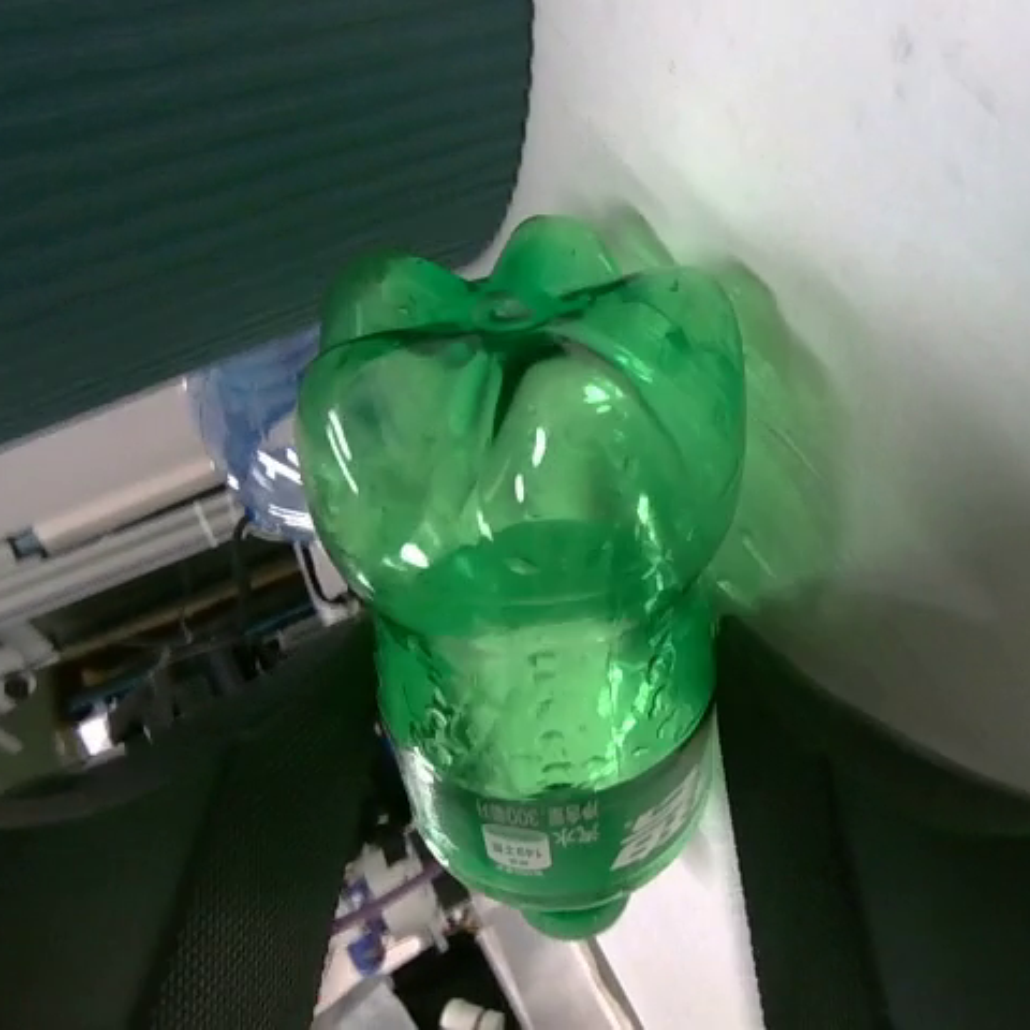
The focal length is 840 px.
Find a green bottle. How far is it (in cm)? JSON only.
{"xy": [524, 434], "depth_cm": 10.1}
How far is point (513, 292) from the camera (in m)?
0.112
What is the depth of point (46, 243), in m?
0.098
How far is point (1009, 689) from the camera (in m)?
0.091
